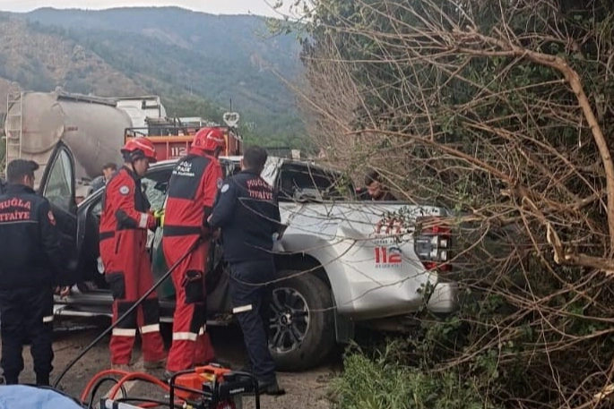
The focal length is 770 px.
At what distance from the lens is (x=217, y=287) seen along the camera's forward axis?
630cm

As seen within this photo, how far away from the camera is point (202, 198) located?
600 centimetres

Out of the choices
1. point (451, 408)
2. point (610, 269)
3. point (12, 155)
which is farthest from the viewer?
point (12, 155)

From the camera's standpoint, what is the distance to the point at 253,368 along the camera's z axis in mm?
5578

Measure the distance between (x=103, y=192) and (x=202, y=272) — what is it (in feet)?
4.09

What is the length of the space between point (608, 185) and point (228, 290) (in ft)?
10.8

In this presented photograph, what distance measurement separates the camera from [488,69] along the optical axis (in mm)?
4965

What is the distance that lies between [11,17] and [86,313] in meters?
79.9

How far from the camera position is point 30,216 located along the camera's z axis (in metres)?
5.66

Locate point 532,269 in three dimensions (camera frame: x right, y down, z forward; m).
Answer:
(1.39, 0.40, 4.74)

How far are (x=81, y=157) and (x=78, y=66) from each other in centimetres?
5524

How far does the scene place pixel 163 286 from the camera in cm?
647

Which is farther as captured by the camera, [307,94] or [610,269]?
[307,94]

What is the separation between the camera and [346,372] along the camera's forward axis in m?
5.21

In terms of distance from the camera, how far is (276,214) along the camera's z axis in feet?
19.1

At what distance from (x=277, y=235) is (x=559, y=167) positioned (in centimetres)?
237

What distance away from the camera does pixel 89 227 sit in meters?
6.95

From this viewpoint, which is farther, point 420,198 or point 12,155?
point 12,155

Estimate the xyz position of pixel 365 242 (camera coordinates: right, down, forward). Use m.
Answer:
(0.41, 0.27, 5.47)

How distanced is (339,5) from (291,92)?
47.5 inches

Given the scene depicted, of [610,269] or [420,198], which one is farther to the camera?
[420,198]

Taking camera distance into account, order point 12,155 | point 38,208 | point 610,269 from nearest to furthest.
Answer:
point 610,269, point 38,208, point 12,155

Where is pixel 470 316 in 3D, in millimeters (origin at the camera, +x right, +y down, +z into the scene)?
(1074, 738, 5059)
